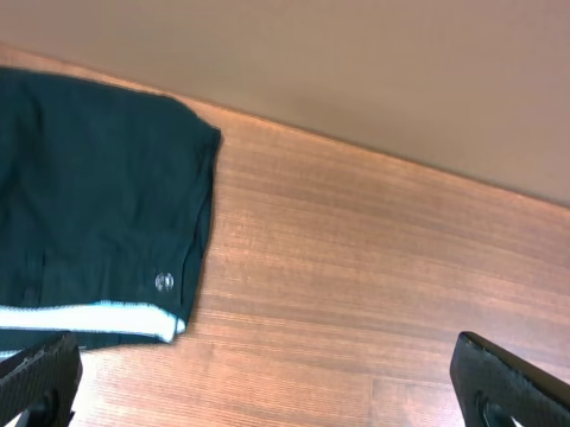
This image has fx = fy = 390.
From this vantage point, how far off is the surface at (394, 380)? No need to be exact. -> approx. 40 centimeters
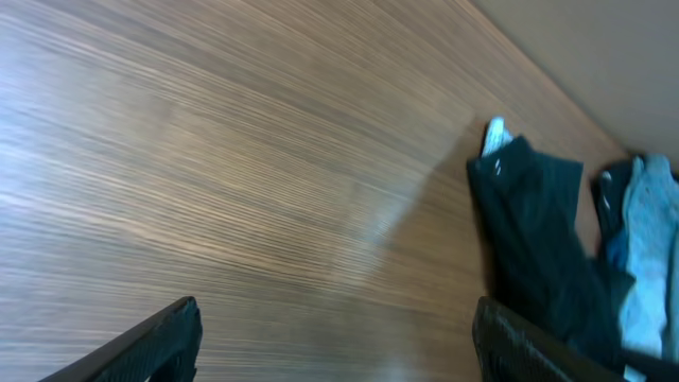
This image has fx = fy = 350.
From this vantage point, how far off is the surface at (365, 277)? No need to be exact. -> approx. 33 centimeters
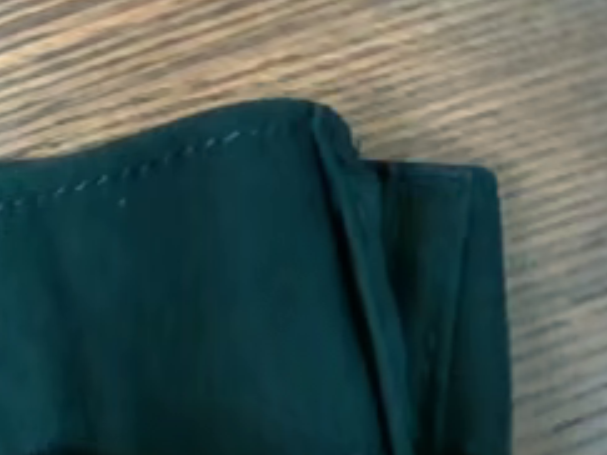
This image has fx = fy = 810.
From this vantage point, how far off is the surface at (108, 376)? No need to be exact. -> approx. 10 centimeters
